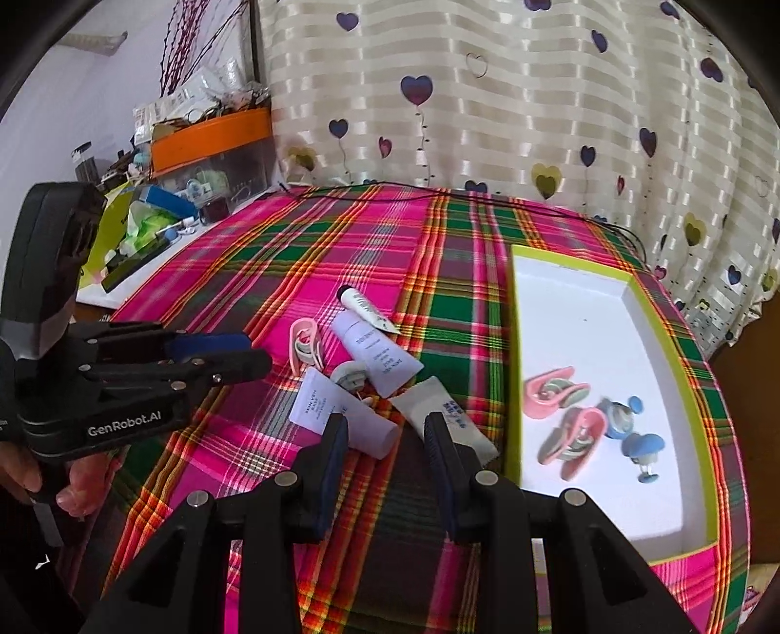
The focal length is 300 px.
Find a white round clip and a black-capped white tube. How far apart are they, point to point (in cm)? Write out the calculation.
White round clip: at (349, 375), depth ≈ 18.1 cm
Black-capped white tube: at (363, 304), depth ≈ 23.7 cm
Gap across the image ≈ 5.0 cm
Depth gap = 23.7 − 18.1 = 5.6 cm
Total distance = √(gap across the image² + depth gap²) = √(5.0² + 5.6²) = 7.5 cm
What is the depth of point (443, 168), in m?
0.515
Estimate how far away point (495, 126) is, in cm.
42.4
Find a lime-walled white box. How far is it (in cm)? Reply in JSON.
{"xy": [575, 311], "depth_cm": 24.4}
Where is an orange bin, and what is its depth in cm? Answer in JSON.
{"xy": [210, 136], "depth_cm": 40.1}
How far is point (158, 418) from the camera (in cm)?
8.7
